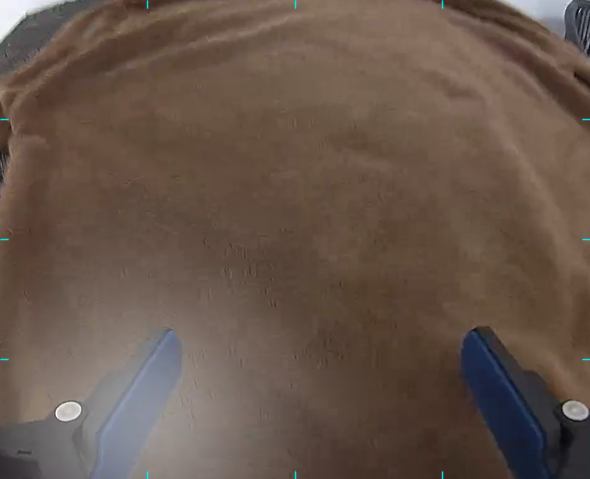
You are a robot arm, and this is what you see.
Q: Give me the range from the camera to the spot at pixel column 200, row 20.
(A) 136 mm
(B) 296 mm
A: (B)
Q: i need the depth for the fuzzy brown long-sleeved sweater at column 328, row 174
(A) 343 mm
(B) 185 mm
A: (B)
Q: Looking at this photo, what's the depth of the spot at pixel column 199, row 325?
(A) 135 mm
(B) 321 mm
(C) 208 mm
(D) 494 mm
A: (A)
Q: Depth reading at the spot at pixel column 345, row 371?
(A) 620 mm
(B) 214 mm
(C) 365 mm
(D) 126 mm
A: (D)
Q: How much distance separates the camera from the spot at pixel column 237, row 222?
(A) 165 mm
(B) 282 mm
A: (A)
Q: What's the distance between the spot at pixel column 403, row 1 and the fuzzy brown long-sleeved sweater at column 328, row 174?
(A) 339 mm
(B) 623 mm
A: (A)
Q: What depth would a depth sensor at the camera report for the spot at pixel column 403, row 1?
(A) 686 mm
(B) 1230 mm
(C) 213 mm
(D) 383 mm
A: (D)
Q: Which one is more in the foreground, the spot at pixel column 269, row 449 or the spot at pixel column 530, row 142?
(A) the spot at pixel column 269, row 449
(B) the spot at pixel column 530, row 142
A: (A)
